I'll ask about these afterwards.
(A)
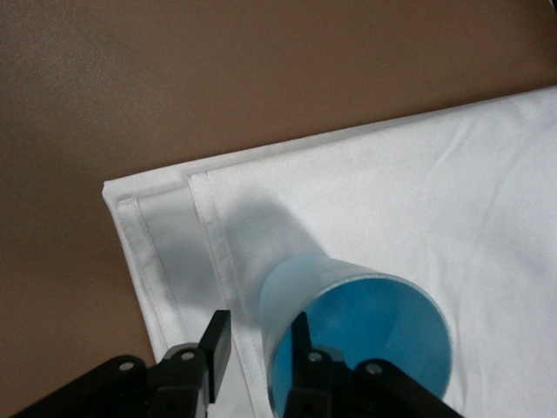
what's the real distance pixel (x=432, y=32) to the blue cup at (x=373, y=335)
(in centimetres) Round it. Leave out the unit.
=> 22
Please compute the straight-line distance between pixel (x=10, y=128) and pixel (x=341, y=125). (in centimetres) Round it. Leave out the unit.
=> 21
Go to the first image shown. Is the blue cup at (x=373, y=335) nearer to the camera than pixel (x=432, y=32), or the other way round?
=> blue cup at (x=373, y=335)
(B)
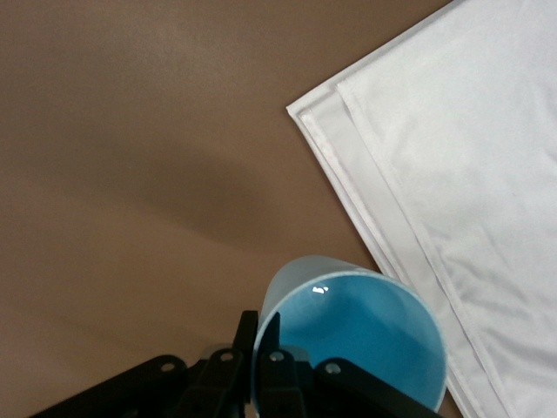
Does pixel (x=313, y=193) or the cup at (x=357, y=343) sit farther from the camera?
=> pixel (x=313, y=193)
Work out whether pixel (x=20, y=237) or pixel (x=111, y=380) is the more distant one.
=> pixel (x=20, y=237)
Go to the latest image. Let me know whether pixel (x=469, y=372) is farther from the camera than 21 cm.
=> yes
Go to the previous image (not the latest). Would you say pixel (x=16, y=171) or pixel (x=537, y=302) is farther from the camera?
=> pixel (x=537, y=302)
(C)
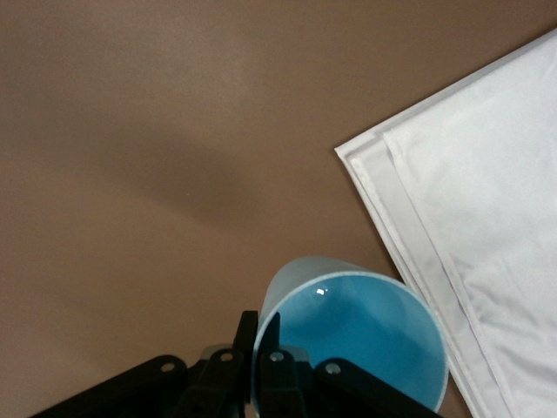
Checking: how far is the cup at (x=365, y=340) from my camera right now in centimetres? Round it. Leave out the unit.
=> 19
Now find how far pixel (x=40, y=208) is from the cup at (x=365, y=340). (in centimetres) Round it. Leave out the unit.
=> 35
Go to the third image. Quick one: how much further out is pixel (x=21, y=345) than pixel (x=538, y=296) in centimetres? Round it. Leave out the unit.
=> 6
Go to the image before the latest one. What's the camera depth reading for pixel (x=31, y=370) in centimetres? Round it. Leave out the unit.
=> 39
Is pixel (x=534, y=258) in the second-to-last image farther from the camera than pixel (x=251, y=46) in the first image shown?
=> yes
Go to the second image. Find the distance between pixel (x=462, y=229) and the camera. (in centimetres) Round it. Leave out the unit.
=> 34
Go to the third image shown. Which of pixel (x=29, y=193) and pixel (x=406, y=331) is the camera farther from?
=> pixel (x=29, y=193)
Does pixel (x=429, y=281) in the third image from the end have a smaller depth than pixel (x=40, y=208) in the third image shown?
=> yes
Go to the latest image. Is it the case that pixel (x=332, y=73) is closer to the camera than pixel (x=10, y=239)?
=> yes
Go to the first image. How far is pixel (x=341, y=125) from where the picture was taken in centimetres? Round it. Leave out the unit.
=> 24
